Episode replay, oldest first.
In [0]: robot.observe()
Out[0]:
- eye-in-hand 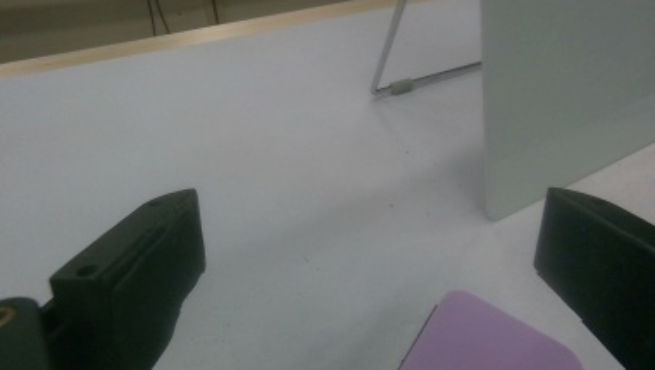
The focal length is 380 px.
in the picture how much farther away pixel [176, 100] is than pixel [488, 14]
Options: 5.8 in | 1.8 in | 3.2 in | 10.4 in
5.8 in

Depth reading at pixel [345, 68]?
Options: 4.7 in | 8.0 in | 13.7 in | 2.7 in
13.7 in

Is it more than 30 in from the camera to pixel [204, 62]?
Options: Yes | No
No

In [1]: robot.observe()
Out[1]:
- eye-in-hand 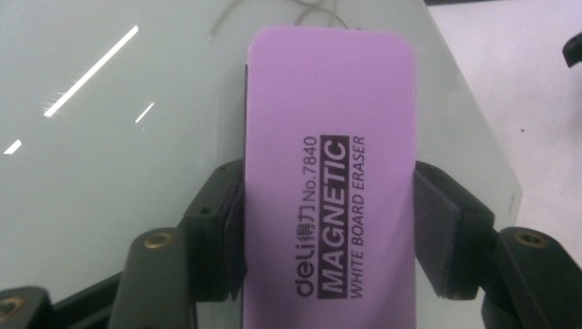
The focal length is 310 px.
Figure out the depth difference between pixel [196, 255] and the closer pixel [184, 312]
0.8 in

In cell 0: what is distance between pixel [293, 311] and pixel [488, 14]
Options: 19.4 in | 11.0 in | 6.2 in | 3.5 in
6.2 in

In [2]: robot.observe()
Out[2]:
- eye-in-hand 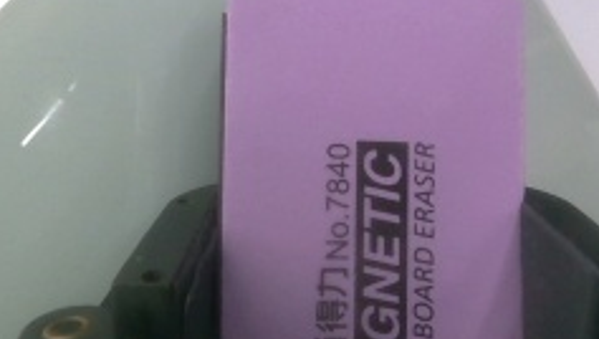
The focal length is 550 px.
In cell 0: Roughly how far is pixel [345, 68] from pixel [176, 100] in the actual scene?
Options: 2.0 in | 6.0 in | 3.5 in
6.0 in

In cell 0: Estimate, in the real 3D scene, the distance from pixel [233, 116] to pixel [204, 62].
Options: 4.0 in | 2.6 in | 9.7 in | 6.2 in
4.0 in

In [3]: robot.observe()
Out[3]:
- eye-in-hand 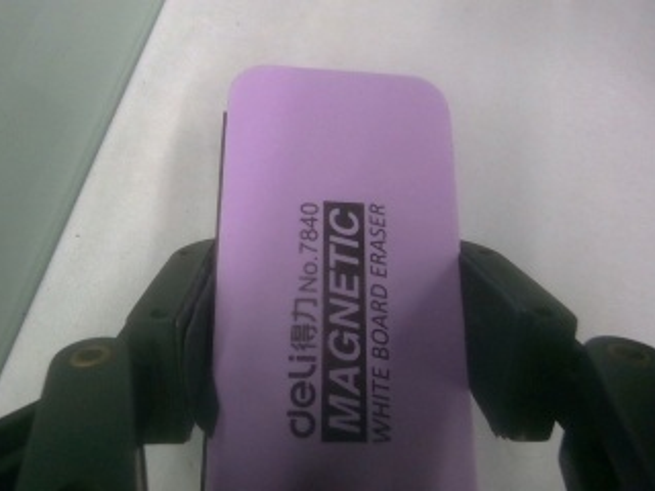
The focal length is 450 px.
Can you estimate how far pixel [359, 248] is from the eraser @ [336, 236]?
0.2 in

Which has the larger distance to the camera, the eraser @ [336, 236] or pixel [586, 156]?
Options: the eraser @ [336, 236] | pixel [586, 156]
pixel [586, 156]

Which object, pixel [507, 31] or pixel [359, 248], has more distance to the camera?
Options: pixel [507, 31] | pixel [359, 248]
pixel [507, 31]

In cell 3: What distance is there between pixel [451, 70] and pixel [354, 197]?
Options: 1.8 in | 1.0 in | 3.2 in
3.2 in

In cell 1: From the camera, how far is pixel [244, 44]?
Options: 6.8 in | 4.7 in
4.7 in

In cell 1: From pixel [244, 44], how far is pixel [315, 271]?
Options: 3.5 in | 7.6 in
3.5 in

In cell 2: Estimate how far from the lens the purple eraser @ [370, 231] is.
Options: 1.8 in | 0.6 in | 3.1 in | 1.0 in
3.1 in

